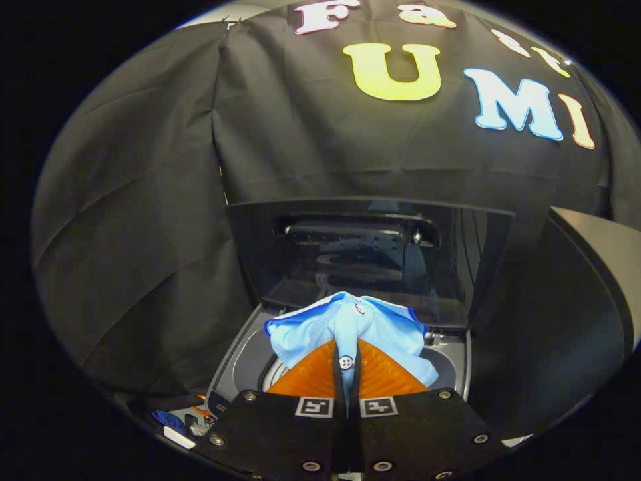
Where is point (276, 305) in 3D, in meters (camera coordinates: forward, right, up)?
(0.365, -0.080, -0.129)

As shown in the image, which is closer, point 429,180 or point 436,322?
point 436,322

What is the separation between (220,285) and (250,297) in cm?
14.8

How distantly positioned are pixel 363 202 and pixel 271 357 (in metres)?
0.33

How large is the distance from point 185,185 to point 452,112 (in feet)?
2.81

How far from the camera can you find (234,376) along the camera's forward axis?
24.9cm

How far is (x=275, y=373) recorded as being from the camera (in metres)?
0.31

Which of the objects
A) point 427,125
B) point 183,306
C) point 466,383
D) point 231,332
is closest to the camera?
point 466,383

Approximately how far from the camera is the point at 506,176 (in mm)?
492

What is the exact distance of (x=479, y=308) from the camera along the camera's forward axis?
0.22 metres

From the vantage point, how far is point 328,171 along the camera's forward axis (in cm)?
66.5

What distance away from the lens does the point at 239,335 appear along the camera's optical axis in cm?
31.4

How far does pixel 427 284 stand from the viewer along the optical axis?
9.57 inches

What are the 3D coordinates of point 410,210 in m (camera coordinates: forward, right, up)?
(0.201, 0.088, 0.035)

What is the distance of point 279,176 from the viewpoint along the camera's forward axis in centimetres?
68.5

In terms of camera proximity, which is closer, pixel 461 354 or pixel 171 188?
pixel 461 354

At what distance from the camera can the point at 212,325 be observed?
2.190 feet

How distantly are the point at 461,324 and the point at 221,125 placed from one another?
86.6cm

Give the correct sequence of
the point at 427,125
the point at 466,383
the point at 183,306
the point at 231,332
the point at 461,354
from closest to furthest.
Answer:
1. the point at 466,383
2. the point at 461,354
3. the point at 427,125
4. the point at 183,306
5. the point at 231,332

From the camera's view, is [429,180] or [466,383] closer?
[466,383]

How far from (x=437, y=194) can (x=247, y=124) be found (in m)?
0.67

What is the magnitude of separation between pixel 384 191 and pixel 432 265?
49.0cm

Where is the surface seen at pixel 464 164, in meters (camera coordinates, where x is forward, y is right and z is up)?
(0.540, 0.440, 0.285)
